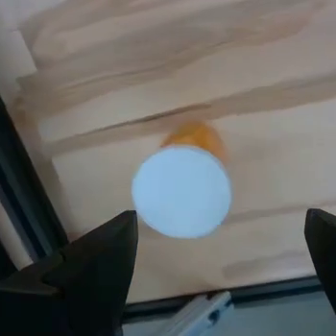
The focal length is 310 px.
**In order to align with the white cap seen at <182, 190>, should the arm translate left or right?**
Left, that's it.

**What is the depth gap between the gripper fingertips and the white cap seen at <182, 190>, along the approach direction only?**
3.4 centimeters along the approach axis.

